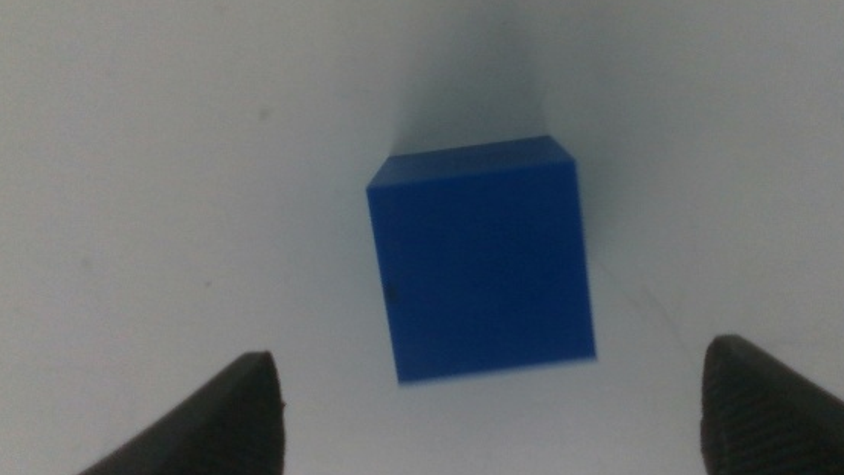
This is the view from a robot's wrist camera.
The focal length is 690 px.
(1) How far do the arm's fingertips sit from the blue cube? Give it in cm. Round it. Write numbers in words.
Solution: Five centimetres.
